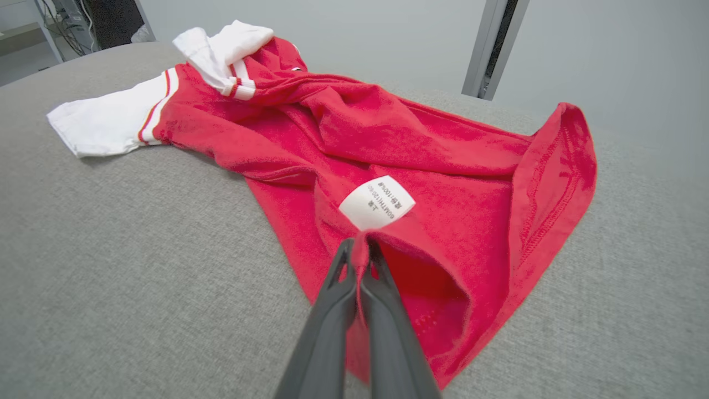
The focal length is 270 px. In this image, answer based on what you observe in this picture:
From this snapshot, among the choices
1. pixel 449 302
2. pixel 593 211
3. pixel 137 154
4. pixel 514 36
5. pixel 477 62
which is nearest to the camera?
pixel 449 302

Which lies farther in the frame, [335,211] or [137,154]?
[137,154]

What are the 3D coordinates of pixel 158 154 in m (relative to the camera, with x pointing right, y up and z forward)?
(-0.152, 0.036, 0.211)

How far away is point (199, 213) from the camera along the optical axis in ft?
0.56

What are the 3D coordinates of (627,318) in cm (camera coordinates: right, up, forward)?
(13.3, -5.8, 12.9)

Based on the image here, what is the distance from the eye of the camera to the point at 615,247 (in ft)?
0.52

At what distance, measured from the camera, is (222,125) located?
0.20 m

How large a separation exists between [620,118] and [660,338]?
543 millimetres

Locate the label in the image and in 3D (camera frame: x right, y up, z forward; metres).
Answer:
(377, 202), at (0.011, -0.001, 0.127)

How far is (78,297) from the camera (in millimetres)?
138

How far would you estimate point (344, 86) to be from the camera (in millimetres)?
202

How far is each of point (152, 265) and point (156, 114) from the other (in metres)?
0.15

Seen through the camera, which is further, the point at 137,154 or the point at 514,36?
the point at 514,36

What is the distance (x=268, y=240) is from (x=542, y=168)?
179mm

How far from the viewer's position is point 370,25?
0.57 meters

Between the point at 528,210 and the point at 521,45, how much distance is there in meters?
0.48

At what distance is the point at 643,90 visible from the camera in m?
0.44

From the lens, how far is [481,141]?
211mm
